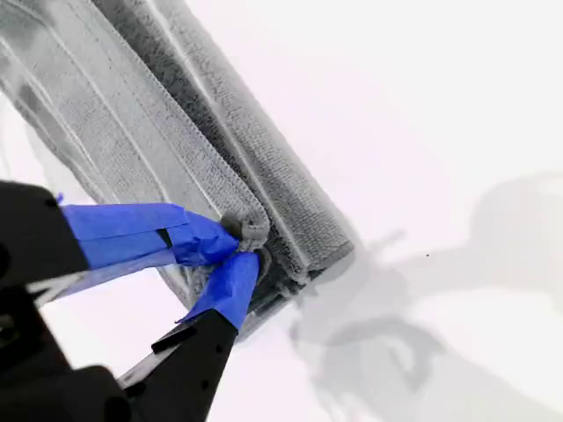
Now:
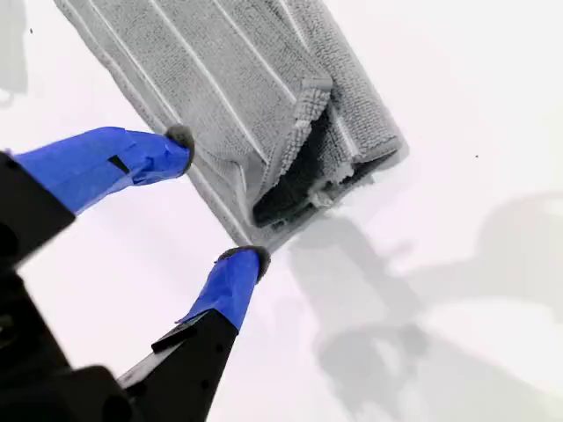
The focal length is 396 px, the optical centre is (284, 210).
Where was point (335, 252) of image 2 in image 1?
[305, 339]
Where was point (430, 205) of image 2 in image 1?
[391, 295]
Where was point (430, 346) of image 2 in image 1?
out of view
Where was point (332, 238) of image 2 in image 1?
[301, 325]
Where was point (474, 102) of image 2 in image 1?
[421, 202]
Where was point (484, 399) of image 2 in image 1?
out of view
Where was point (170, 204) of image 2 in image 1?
[142, 292]
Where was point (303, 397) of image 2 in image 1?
out of view
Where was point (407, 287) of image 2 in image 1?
[377, 372]
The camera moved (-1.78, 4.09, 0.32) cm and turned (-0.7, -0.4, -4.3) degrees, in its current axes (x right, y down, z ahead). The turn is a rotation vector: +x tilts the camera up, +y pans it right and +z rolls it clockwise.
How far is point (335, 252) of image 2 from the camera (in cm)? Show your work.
Match in image 1: (305, 339)
Lens distortion: small
With the camera's turn undone = (305, 339) rotated by (0.7, 0.4, 4.3) degrees = (298, 335)
Shift in y = 335 - 252 = 83 px
Pixels from centre = 335 - 210 = 125 px
Depth = (focal length * move down - pixels from centre * move ahead) / shift = (396 * 4.09 - 125 * 0.32) / 83 = (1619.64 - 40) / 83 = 1579.64 / 83 = 19.0 cm
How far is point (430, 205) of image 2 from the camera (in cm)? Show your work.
Match in image 1: (391, 295)
Lens distortion: small
With the camera's turn undone = (391, 295) rotated by (0.7, 0.4, 4.3) degrees = (387, 298)
Shift in y = 298 - 205 = 93 px
Pixels from centre = 298 - 210 = 88 px
Depth = (focal length * move down - pixels from centre * move ahead) / shift = (396 * 4.09 - 88 * 0.32) / 93 = (1619.64 - 28.16) / 93 = 1591.48 / 93 = 17.1 cm
